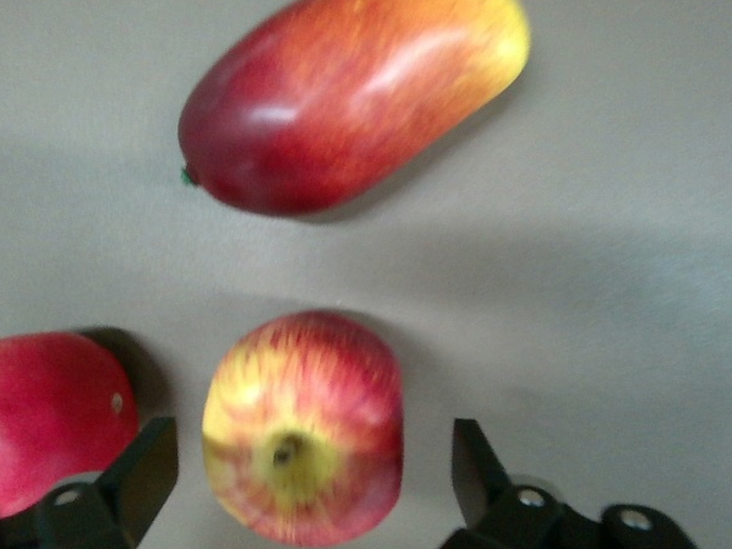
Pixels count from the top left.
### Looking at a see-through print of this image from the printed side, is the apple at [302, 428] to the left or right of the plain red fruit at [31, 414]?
right

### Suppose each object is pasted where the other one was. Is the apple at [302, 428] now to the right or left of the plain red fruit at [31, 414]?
left

